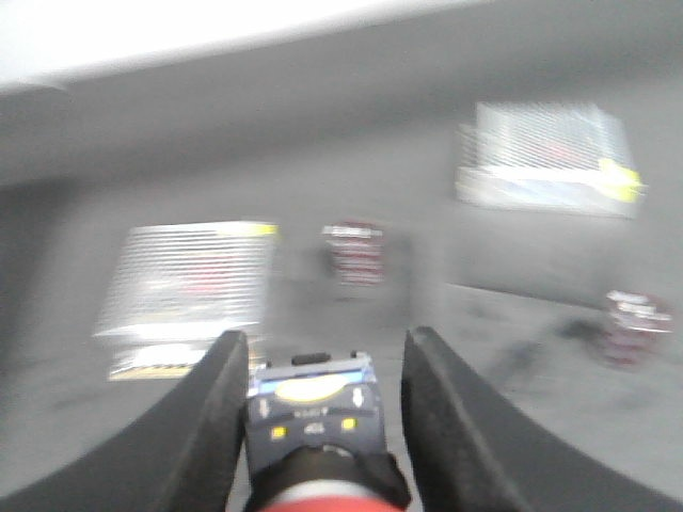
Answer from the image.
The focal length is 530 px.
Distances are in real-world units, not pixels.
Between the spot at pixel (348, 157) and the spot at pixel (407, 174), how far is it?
About 7.0cm, straight-line.
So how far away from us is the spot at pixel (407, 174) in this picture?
About 53.6cm.
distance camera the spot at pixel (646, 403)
Its depth is about 34.8cm.
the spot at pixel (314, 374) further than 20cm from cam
Nope.
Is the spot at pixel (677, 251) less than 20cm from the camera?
Nope.
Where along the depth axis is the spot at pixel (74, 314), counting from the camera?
45.4cm from the camera.
